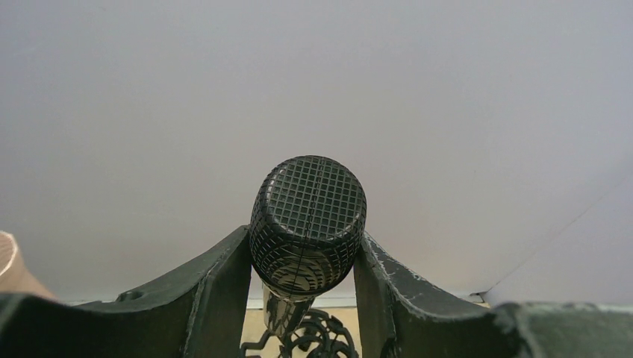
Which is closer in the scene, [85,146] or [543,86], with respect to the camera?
[85,146]

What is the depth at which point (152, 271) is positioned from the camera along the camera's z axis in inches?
23.27

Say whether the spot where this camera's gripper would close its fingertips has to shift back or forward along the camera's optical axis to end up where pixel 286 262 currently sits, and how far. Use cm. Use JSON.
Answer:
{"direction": "back", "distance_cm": 4.2}

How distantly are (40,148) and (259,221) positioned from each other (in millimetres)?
433

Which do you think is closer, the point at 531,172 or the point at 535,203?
the point at 531,172

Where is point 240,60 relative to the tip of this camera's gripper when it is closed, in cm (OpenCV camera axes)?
(-8.4, -16.1, 21.3)

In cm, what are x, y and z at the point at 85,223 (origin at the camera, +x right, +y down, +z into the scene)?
(-35.9, 6.3, 48.2)

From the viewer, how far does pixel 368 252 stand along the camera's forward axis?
0.109 m

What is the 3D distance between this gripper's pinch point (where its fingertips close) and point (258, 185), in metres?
0.359

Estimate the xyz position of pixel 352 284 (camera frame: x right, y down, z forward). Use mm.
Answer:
(76, 251, 781)

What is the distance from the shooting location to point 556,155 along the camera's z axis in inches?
23.18

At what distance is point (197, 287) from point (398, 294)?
0.049 m

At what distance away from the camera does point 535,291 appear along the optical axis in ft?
2.814

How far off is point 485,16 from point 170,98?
0.386 m

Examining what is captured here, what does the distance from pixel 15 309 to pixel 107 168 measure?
1.533 ft

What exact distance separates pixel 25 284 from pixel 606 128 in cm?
81.1

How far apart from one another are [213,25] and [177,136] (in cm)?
15.0

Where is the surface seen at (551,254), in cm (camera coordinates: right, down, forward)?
(60.0, 19.1, 82.9)

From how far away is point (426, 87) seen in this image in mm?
429

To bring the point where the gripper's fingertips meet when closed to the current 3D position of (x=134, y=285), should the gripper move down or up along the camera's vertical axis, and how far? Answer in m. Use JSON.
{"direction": "down", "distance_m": 0.174}

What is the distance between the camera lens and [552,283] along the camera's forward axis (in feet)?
2.689

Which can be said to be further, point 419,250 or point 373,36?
point 419,250

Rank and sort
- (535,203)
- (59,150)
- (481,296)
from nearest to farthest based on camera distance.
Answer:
(59,150), (535,203), (481,296)

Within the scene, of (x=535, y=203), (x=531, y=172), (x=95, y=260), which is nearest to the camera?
(x=95, y=260)

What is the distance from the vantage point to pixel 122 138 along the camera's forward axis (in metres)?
0.400

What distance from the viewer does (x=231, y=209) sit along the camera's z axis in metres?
0.522

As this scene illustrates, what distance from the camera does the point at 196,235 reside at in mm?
548
